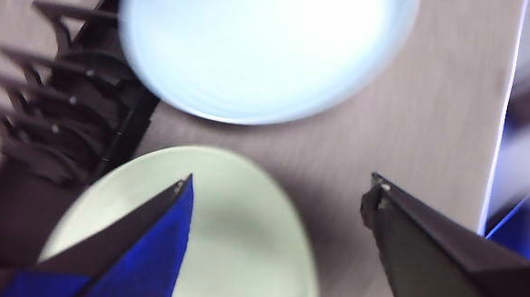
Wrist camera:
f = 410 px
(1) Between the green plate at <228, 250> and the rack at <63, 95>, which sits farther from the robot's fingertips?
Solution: The rack
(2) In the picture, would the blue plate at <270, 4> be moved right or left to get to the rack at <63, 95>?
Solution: Left
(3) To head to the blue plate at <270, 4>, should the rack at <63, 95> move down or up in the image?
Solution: Up
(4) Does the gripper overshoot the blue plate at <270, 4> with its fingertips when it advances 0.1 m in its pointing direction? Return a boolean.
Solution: False
